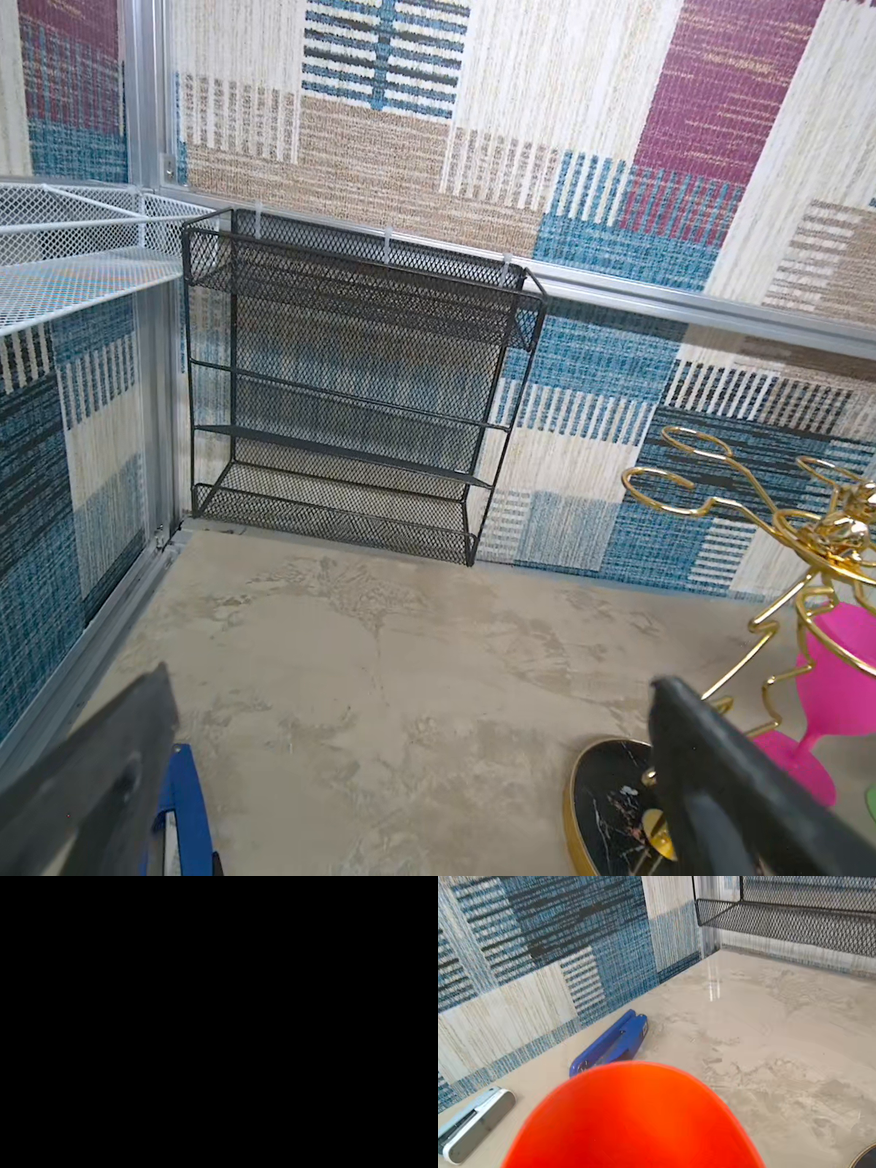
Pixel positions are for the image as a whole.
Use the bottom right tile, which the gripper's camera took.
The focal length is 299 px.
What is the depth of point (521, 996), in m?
0.53
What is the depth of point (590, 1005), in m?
0.62
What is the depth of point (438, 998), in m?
0.46
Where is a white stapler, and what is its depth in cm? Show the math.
Pixel: (474, 1125)
Endpoints: (461, 1111), (487, 1135)
Size in pixels = √((487 - 461)² + (1135 - 1111)²) = 35 px
Actual size ≈ 4.6 cm
Distance = focal length · actual size / size in pixels = 299 · 4.6 / 35 = 39.3 cm
